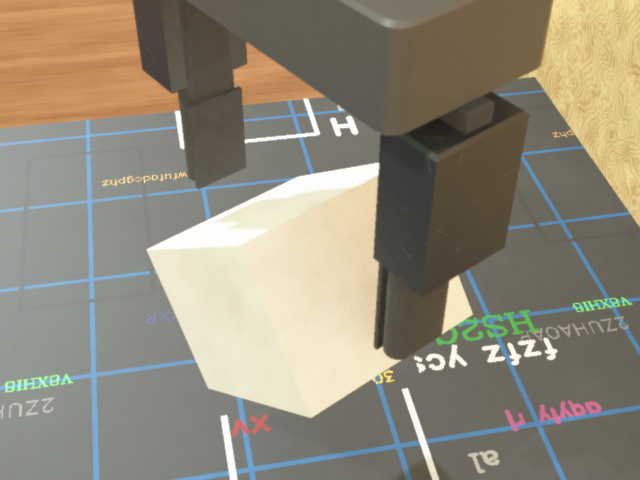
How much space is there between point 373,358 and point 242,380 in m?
0.048

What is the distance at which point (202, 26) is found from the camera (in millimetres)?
290

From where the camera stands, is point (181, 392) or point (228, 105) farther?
point (181, 392)

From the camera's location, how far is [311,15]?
0.197m

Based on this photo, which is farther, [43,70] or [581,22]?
[43,70]

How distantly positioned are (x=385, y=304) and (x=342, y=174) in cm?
7.0

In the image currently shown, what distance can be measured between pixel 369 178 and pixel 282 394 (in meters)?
0.071

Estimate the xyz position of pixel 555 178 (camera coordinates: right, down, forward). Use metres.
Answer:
(0.125, -0.033, 0.490)

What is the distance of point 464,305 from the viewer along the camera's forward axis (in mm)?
299

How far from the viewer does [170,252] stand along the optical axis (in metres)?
0.306

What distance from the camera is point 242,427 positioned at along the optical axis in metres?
0.366

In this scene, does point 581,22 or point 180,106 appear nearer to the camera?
point 180,106

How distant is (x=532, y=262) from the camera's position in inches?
17.36

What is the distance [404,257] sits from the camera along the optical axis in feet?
0.747

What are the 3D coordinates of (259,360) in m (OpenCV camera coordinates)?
(-0.019, 0.037, 0.283)

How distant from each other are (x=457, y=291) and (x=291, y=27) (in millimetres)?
124

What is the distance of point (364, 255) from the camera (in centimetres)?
28.0
